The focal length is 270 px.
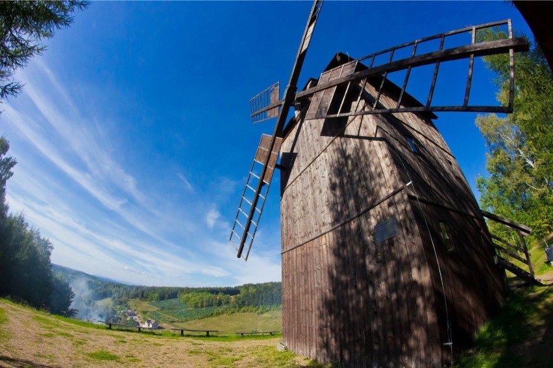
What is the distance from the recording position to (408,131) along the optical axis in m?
11.0

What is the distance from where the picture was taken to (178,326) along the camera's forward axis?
66438 mm

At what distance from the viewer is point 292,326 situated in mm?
11570

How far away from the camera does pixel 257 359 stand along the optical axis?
11586 millimetres

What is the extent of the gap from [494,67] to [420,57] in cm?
1661

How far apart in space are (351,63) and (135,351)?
1768cm

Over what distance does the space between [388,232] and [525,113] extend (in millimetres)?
14683

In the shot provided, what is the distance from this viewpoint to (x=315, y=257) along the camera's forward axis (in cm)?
1059

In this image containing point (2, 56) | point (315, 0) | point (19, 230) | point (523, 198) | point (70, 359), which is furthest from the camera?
point (19, 230)

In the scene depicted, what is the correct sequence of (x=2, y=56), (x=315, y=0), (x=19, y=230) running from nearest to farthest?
(x=2, y=56) < (x=315, y=0) < (x=19, y=230)

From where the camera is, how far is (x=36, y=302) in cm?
4722

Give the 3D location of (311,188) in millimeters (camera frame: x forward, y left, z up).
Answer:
(11711, -1563, -215)

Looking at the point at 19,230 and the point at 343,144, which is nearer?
the point at 343,144

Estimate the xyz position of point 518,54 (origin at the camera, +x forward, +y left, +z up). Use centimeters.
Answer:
(1558, -1421, 761)

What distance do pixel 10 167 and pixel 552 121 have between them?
6190 cm

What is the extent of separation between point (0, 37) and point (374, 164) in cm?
1185

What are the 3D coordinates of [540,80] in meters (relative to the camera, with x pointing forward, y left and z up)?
(14.23, -14.21, 5.56)

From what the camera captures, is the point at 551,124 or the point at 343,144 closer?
the point at 343,144

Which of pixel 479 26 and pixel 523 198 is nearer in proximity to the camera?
pixel 479 26

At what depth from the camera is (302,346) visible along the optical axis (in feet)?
34.6

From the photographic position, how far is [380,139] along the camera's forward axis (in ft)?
28.0

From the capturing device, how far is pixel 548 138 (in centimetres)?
1411

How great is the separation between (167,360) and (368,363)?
391 inches
